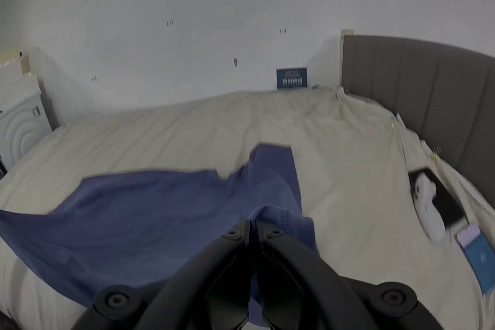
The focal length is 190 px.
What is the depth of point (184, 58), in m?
0.972
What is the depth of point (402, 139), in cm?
43.0
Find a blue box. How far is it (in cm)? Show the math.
Location: (288, 79)
Edges: (276, 79), (307, 77)
Span in the image = √((307 - 276)² + (79 - 77)²) = 31 px
Real span ≈ 18.1 cm
Distance = focal length · real span / span in the image = 190 · 18.1 / 31 = 110.9 cm
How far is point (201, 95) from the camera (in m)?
1.082
